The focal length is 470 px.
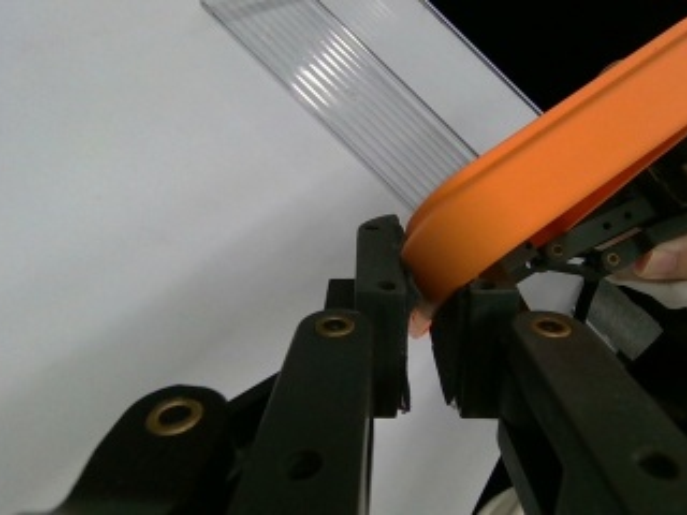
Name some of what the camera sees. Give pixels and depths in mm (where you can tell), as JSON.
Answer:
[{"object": "case", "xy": [587, 138]}, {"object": "tray", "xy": [361, 97], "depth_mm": 375}]

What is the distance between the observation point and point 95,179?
0.855 feet

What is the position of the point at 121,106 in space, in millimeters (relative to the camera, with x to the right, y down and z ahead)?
(-131, -90, 289)

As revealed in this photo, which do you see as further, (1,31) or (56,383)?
(1,31)

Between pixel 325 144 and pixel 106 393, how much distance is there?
0.21 m

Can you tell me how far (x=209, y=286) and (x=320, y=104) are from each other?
0.564 feet

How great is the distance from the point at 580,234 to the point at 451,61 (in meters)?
0.33

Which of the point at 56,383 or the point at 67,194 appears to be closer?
the point at 56,383

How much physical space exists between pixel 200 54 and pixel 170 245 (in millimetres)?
154

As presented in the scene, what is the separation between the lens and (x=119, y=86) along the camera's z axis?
295 millimetres

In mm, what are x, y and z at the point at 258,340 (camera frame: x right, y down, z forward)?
(-44, 44, 251)

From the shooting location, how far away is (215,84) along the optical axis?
324 mm

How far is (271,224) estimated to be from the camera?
0.29m

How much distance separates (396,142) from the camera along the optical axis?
14.36 inches

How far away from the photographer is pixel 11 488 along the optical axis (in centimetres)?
18.8

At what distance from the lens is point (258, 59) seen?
0.35m

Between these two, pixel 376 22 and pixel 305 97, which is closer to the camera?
pixel 305 97

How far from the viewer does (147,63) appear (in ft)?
1.02
